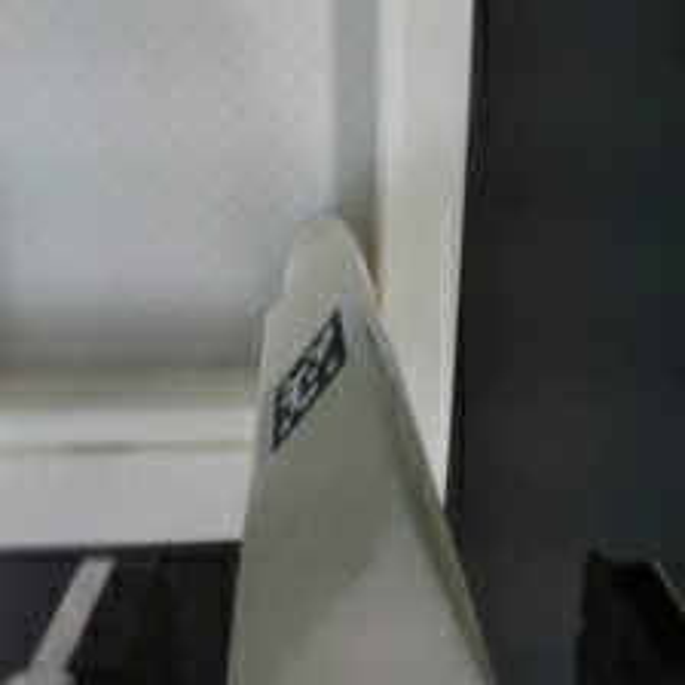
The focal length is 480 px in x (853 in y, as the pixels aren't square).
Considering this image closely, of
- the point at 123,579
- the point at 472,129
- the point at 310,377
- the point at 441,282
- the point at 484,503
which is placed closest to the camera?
the point at 123,579

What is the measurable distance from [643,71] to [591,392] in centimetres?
7.7

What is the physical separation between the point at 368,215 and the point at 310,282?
48 millimetres

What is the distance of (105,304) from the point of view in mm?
187

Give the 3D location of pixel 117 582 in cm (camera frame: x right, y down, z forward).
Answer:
(-3.7, 2.2, 7.8)

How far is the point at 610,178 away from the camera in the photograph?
199mm

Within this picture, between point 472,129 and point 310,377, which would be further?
point 472,129

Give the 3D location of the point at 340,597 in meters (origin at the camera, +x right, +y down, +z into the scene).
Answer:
(-0.001, 0.020, 0.067)

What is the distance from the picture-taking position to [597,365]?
0.700 ft

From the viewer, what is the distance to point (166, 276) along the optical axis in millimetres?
188

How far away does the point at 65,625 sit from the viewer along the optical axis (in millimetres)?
71

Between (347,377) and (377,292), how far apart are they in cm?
8.5

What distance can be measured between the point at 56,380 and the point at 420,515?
0.548ft

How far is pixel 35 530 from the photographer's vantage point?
0.566ft

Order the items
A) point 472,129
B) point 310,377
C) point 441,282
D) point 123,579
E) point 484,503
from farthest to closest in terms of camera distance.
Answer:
1. point 484,503
2. point 472,129
3. point 441,282
4. point 310,377
5. point 123,579

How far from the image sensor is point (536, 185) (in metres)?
0.196

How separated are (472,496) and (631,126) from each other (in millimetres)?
108

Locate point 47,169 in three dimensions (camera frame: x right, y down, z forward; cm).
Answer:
(-10.9, -3.4, 17.7)

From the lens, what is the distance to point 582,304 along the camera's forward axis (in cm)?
20.8

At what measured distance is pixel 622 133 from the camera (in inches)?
7.71

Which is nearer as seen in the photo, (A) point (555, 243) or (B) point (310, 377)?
(B) point (310, 377)

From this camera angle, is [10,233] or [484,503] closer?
[10,233]

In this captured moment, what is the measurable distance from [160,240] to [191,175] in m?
0.019
